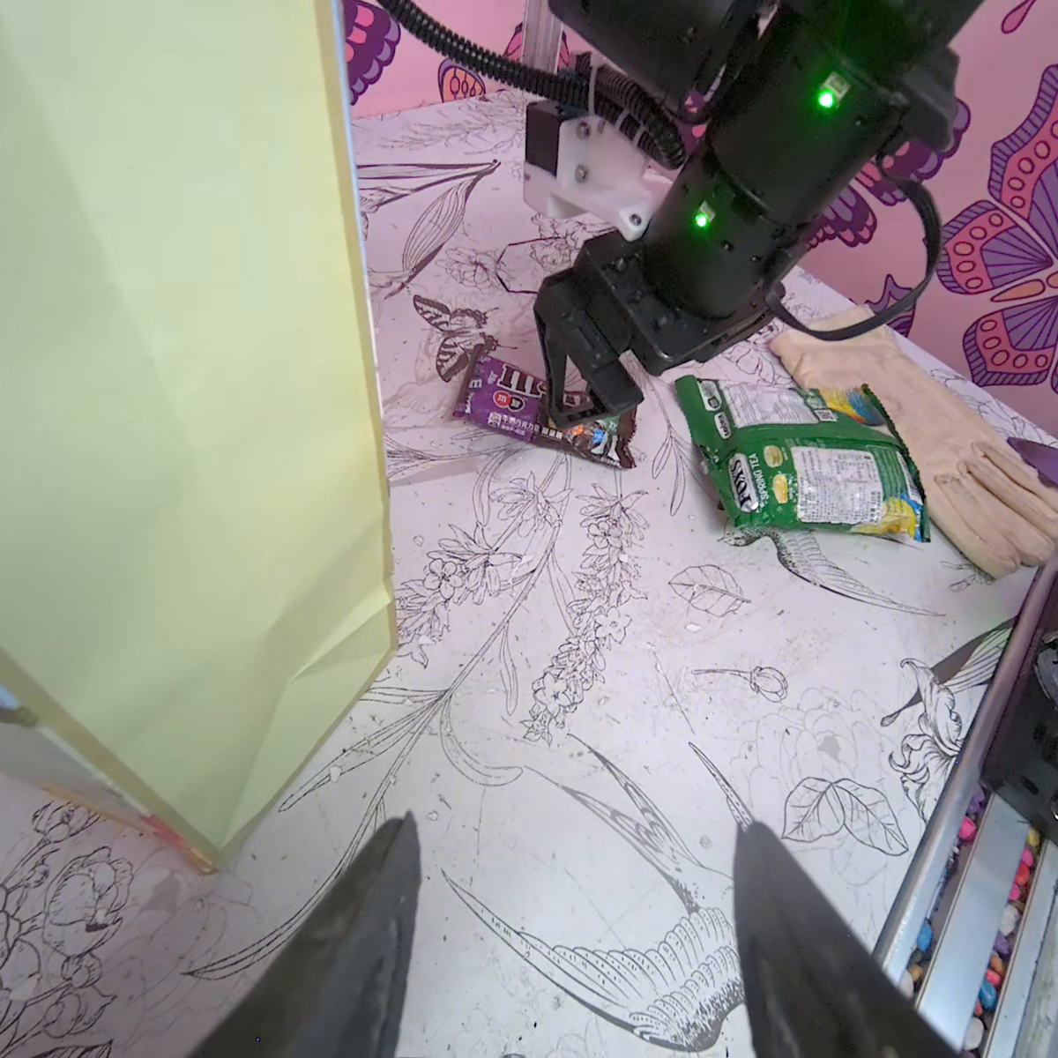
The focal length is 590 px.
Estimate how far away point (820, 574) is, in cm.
38.7
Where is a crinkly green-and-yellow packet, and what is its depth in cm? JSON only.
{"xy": [803, 468], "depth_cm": 38.5}
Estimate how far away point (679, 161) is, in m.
0.260
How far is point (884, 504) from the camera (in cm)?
38.6
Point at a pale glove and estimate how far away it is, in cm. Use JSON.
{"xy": [991, 504], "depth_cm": 44.1}
